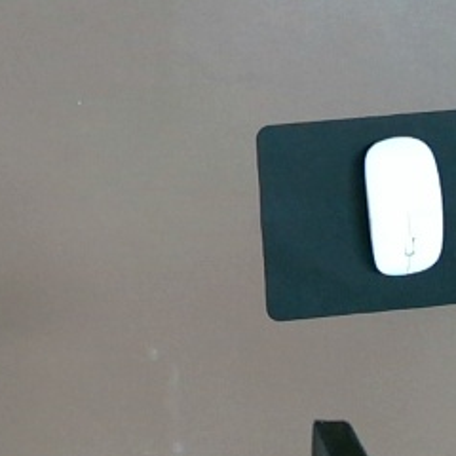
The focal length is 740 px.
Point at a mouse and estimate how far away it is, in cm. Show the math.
Pixel: (398, 168)
Endpoints: (398, 136), (411, 275)
Apparent span = sqrt((411 - 398)**2 + (275 - 136)**2) = 140 px
Actual span ~ 11.4 cm
Depth = focal length * actual span / apparent span = 740 * 11.4 / 140 = 60.3 cm
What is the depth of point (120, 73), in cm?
57.4
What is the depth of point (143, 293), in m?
0.603
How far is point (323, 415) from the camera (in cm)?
62.7
